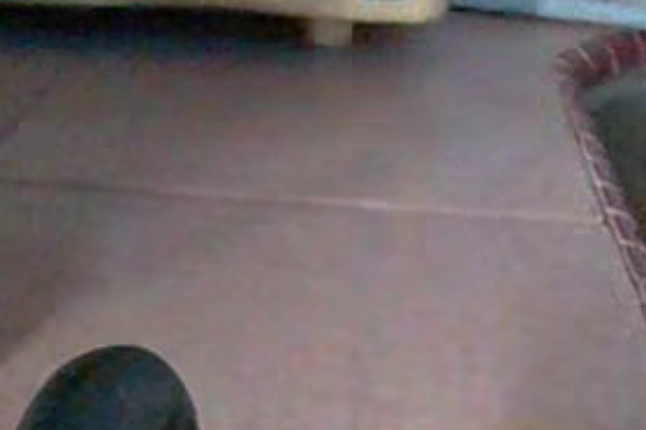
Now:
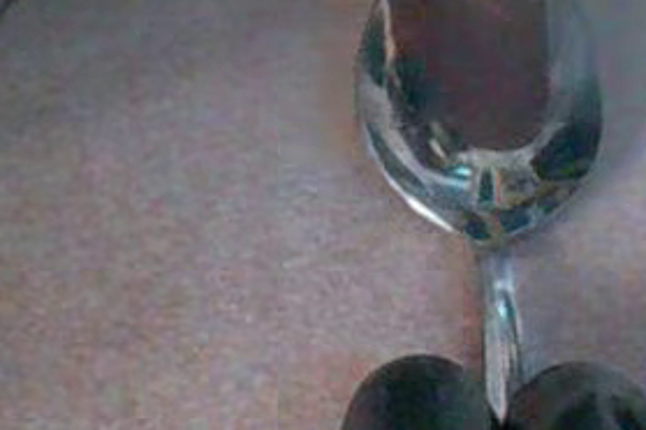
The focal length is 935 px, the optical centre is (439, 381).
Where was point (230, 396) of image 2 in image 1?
out of view
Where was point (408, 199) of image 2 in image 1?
out of view
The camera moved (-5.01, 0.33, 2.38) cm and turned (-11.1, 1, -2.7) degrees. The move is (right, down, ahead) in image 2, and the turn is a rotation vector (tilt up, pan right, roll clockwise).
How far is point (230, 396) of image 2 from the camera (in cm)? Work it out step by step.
Same point in image 1: out of view, so can't triangulate
Depth by eye ≈ 11.8 cm
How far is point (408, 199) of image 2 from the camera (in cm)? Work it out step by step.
Same point in image 1: out of view, so can't triangulate
Depth by eye ≈ 14.7 cm
